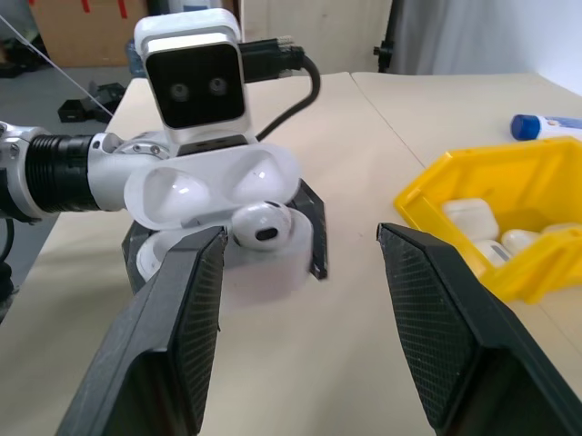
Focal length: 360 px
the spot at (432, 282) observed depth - 2.8 inches
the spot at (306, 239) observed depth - 4.7 inches
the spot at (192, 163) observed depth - 5.4 inches
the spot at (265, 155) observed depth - 5.5 inches
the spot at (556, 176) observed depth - 14.4 inches
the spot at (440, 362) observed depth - 2.6 inches
